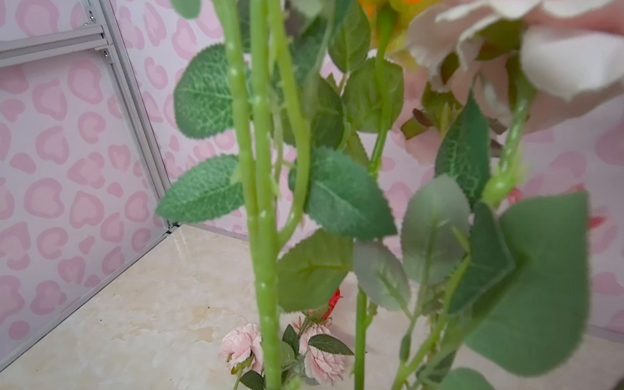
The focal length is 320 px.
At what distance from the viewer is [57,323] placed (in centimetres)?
56.0

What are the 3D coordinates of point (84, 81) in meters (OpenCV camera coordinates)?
(-0.438, -0.203, 0.592)

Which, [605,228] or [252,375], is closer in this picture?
[252,375]

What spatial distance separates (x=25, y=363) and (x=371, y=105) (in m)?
0.629

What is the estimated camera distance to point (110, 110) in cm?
64.3

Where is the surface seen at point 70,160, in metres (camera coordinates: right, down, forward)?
(-0.470, -0.063, 0.581)

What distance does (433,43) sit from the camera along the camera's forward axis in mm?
120

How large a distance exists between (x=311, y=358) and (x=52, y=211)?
21.65 inches

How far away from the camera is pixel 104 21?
588 mm

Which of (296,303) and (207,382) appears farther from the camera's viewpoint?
(207,382)

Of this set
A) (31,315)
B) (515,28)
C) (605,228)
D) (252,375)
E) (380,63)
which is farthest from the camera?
(31,315)

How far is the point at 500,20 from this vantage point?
98mm

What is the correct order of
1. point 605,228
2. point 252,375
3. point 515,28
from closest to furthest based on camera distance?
point 515,28 → point 252,375 → point 605,228

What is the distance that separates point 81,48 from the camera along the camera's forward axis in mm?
553

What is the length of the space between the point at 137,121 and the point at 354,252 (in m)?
0.699

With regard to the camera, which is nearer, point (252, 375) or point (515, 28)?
point (515, 28)

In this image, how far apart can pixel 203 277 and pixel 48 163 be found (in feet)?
1.136

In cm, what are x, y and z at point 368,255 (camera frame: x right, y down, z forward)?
(2.1, 2.2, 12.4)

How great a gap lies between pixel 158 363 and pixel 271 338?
0.456 metres

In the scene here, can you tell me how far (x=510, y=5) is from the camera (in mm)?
93

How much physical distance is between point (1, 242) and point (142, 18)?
17.52 inches

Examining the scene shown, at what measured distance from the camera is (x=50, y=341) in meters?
0.471

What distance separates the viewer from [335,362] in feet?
1.335
